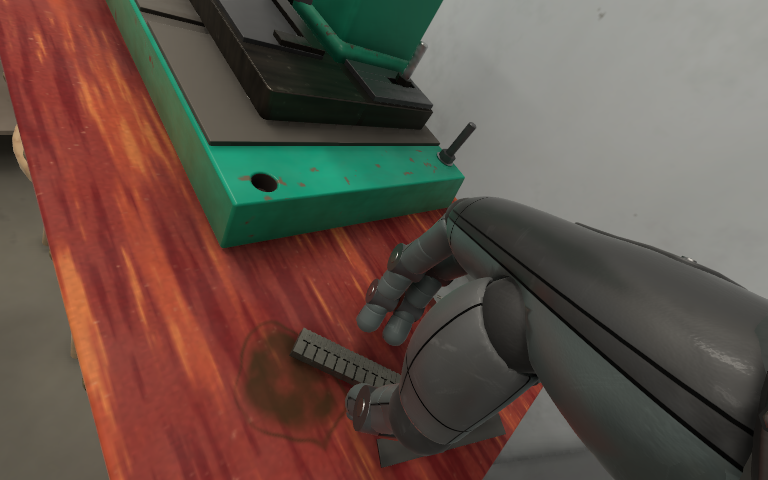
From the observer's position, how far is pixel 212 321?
0.612ft

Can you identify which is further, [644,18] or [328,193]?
[644,18]

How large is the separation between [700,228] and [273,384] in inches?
19.49

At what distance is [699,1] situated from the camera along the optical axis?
1.119 feet

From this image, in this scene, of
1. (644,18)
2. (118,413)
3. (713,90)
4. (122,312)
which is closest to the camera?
(118,413)

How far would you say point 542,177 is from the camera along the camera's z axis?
487 mm

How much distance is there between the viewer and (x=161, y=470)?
14.0 cm

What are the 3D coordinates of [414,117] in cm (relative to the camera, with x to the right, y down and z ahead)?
(3.4, -13.5, 34.6)

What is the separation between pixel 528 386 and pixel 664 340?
4.2 cm

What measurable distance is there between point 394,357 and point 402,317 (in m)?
0.04

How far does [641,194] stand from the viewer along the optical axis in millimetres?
408

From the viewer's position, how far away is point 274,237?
23.9 cm

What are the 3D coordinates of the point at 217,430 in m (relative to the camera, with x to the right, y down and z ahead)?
(-0.084, 0.096, 0.158)

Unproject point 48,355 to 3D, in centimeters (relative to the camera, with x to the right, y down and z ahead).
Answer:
(-70.9, 24.4, 66.2)

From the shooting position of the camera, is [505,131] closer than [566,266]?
No

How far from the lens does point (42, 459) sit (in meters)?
0.58

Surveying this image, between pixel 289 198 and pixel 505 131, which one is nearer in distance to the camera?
pixel 289 198

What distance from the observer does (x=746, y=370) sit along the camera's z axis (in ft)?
0.15

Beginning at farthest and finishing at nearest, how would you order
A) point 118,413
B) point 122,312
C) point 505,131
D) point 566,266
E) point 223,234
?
point 505,131
point 223,234
point 122,312
point 118,413
point 566,266

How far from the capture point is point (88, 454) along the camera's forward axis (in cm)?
60.9

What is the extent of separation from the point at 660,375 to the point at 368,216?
0.26m

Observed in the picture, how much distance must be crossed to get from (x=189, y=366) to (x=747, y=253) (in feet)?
1.81
